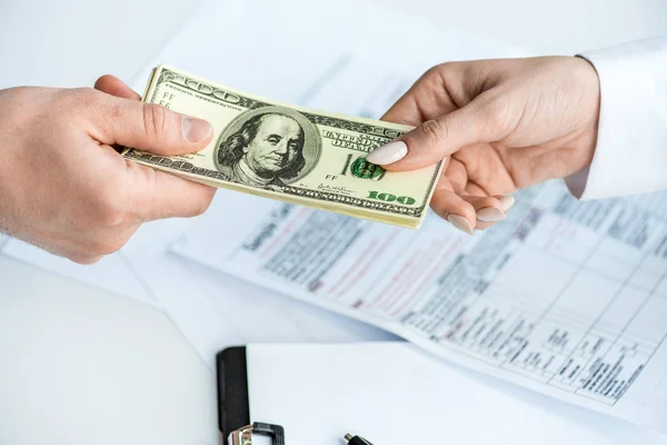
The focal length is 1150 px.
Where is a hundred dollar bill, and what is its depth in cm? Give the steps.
Position in the image: (288, 151)
Opposite edges: (143, 98), (430, 196)
Size in pixels = √((430 - 143)² + (196 - 98)²) = 303 px
Real size ≈ 15.0 cm
Distance = focal length × real size / size in pixels = 1150 × 15.0 / 303 = 56.9 cm
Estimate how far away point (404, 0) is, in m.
0.746
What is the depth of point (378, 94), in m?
0.697
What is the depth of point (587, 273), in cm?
62.5
